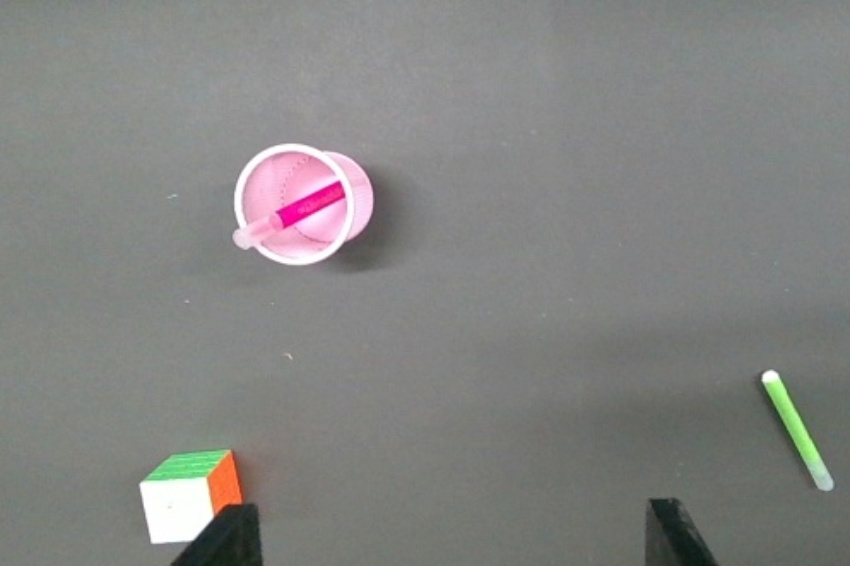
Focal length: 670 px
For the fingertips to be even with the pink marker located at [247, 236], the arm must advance 33.2 cm.
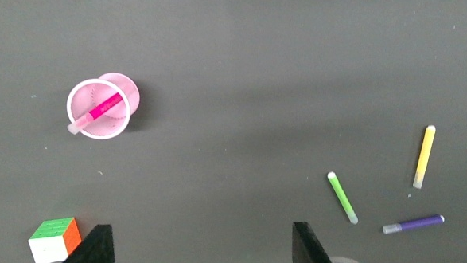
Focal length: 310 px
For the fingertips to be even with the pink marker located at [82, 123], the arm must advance 29.0 cm.
